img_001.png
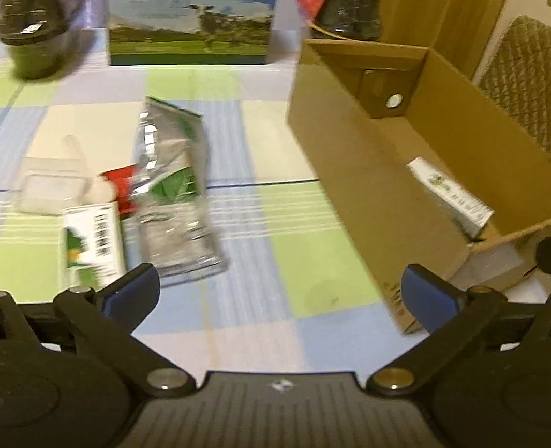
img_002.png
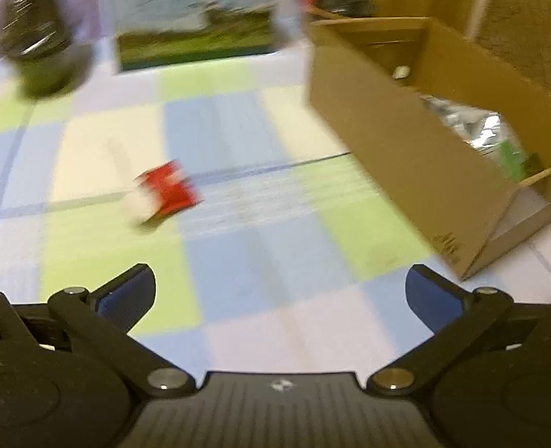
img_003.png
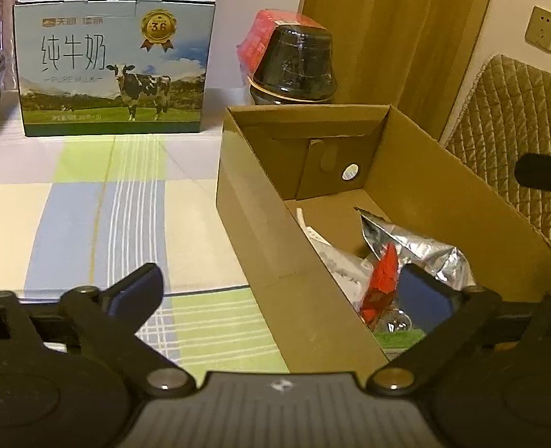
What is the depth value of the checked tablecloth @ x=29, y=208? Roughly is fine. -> about 0.38 m
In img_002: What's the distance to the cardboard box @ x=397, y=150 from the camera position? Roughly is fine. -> about 0.38 m
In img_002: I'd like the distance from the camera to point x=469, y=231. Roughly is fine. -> about 0.32 m
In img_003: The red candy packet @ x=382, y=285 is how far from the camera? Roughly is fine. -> about 0.30 m
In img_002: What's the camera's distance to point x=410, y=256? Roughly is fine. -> about 0.37 m
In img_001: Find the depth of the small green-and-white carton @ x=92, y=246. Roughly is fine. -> about 0.32 m
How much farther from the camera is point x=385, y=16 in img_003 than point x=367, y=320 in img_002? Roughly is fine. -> 0.37 m
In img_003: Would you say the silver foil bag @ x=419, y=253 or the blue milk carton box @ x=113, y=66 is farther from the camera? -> the blue milk carton box
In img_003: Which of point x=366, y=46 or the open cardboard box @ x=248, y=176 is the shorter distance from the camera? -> the open cardboard box @ x=248, y=176
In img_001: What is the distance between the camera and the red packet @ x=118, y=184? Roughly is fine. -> about 0.39 m
